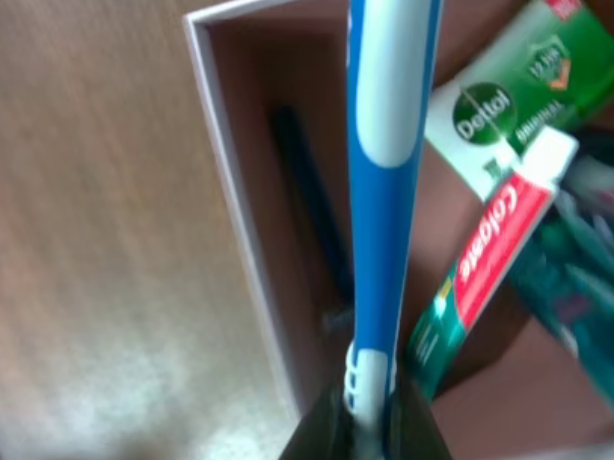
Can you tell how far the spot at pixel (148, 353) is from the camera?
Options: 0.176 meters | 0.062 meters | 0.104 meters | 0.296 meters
0.296 meters

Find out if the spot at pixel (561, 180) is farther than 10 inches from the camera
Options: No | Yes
No

